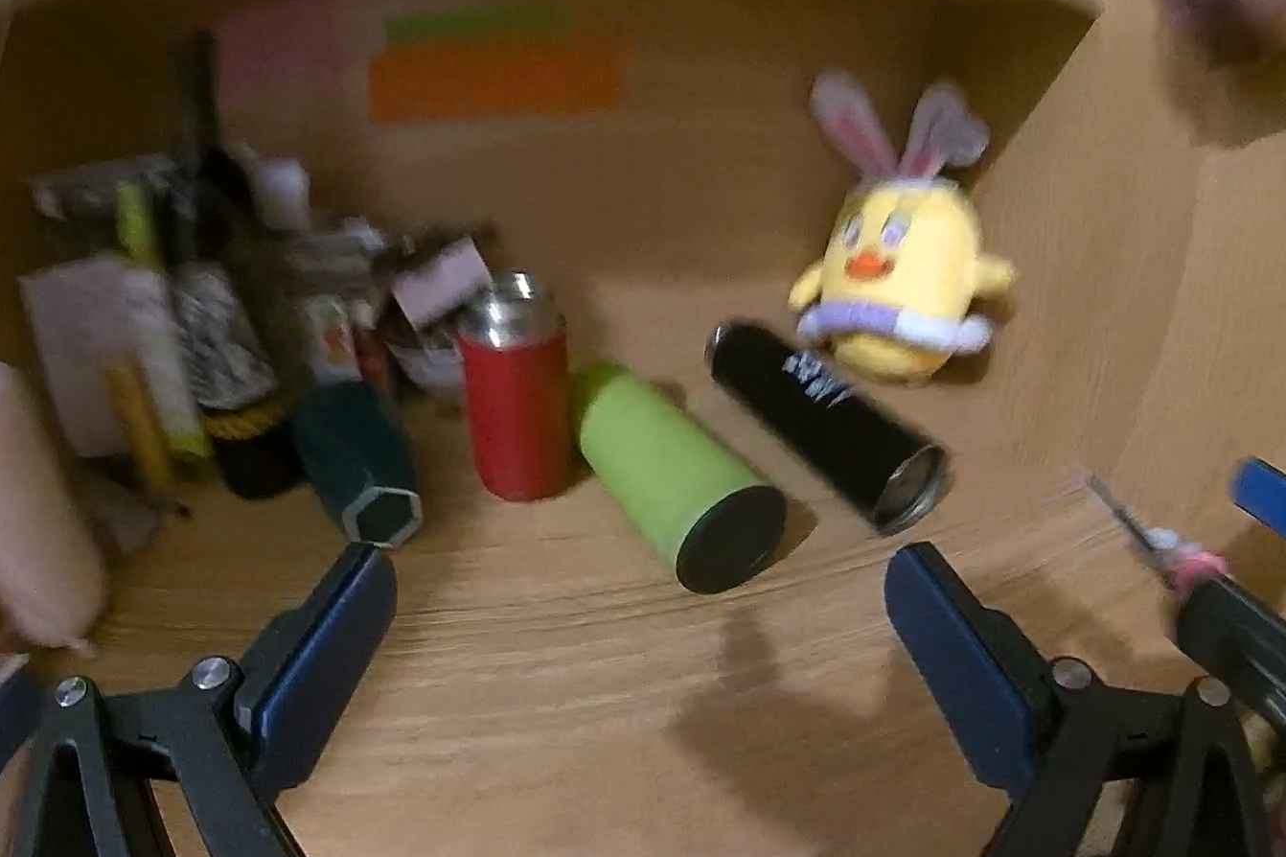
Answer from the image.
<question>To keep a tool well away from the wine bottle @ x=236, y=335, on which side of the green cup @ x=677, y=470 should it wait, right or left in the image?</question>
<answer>Right</answer>
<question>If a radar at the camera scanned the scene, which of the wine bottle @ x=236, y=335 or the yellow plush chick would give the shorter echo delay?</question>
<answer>The wine bottle</answer>
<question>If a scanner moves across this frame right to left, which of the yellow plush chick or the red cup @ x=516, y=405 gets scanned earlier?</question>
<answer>The yellow plush chick</answer>
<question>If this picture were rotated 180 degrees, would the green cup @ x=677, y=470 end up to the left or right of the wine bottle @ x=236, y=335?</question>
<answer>Left</answer>
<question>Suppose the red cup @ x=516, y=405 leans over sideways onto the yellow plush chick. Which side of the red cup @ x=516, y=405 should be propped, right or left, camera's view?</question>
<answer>Right</answer>
